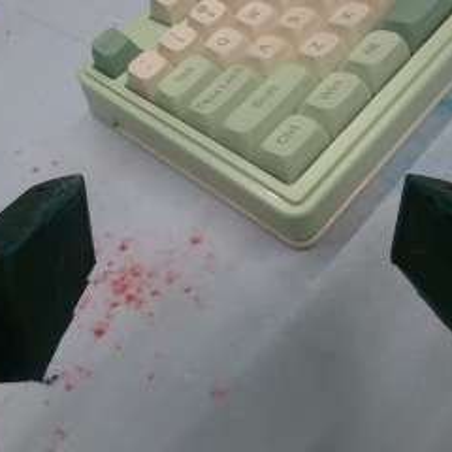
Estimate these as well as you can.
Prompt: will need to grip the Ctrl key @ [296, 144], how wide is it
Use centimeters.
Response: approximately 2.2 cm

